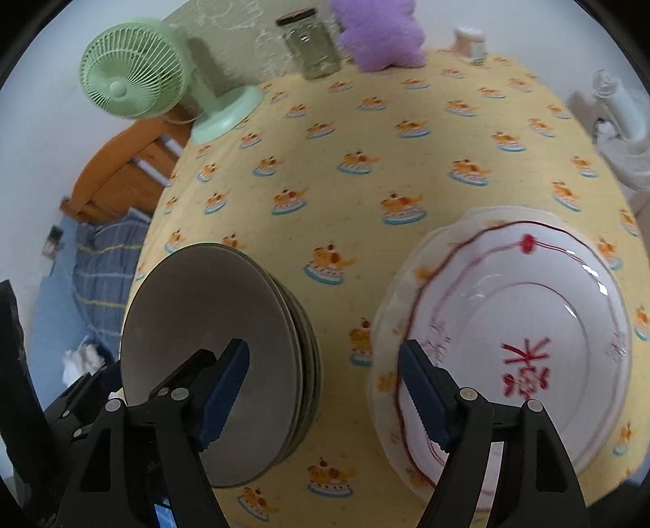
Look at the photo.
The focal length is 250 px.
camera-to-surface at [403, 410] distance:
111 millimeters
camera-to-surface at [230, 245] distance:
258 millimeters
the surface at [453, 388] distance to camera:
75 millimeters
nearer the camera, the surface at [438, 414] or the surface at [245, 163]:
the surface at [438, 414]
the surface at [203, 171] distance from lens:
339 millimeters
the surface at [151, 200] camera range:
764 millimeters
